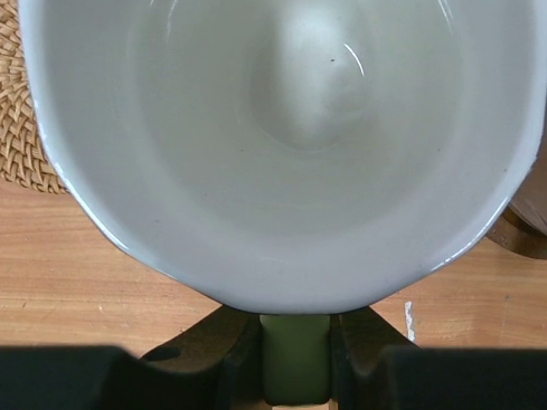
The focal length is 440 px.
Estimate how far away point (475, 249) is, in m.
0.211
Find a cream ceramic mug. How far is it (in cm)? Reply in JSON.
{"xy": [294, 130], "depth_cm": 11.3}
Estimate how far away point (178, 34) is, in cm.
9.3
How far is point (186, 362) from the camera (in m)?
0.067
